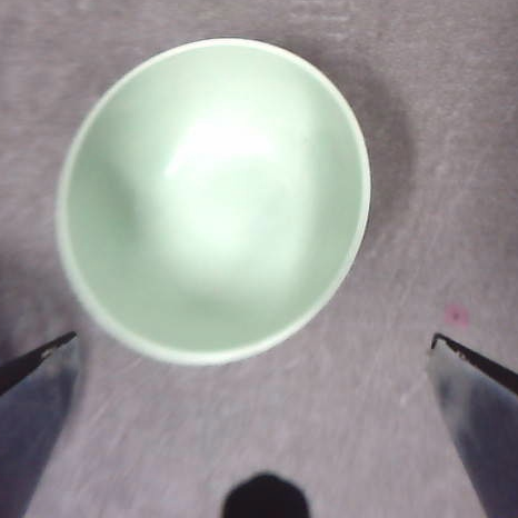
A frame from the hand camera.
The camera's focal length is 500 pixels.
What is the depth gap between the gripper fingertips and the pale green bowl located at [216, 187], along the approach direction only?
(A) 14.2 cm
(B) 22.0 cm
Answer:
(A)
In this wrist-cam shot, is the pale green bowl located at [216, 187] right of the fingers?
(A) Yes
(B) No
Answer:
(B)
